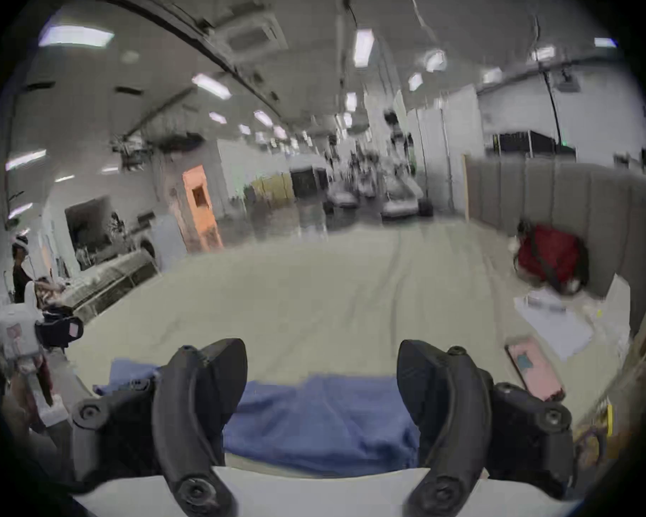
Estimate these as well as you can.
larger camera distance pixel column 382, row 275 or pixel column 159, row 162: pixel column 159, row 162
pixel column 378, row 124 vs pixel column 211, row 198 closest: pixel column 378, row 124
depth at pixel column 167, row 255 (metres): 2.3
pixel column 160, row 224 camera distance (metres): 2.2
